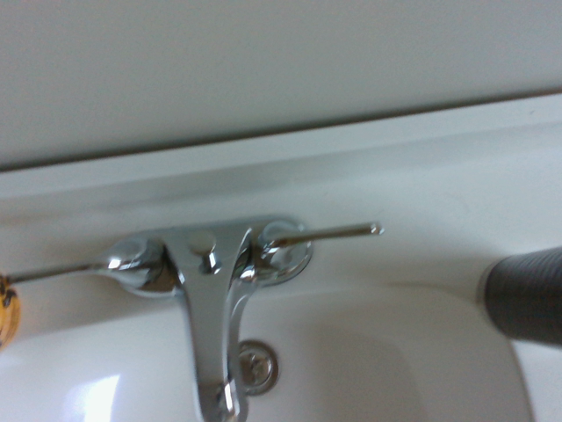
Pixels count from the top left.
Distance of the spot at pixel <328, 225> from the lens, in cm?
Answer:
Around 42.3 cm.
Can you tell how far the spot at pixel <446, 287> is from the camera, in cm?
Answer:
41.1 cm or so.
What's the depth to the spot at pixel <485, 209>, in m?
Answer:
Depth: 0.420 m.
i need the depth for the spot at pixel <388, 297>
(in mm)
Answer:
Maybe 412 mm.
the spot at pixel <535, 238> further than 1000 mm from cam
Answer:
no
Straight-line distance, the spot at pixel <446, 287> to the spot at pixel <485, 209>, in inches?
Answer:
I'd say 2.7 in.
